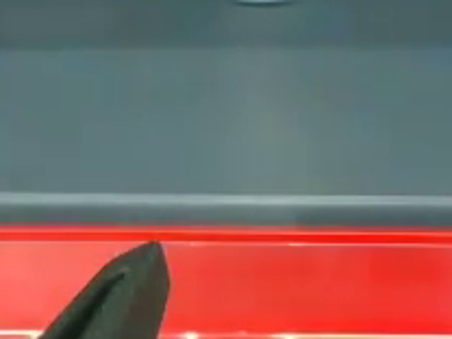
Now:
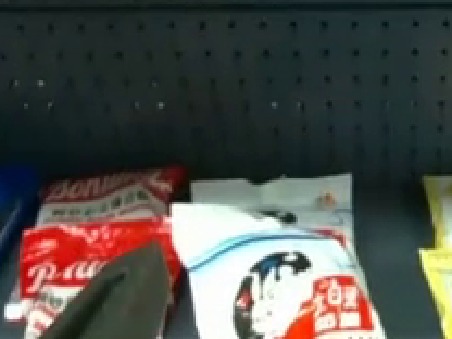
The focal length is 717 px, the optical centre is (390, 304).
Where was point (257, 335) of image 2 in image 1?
out of view
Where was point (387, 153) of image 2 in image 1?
out of view
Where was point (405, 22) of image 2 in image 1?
out of view
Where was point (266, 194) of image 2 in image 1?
out of view
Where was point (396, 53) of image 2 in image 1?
out of view
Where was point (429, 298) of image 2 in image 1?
out of view
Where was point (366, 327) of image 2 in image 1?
out of view
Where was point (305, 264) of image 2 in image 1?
out of view
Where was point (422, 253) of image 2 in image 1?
out of view
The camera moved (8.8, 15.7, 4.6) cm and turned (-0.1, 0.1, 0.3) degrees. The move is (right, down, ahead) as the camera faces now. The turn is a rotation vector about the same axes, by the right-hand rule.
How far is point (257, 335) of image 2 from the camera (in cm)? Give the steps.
Same point in image 1: out of view, so can't triangulate
Depth by eye ≈ 46.6 cm
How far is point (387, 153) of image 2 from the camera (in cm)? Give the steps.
Same point in image 1: out of view, so can't triangulate
Depth by eye ≈ 60.8 cm
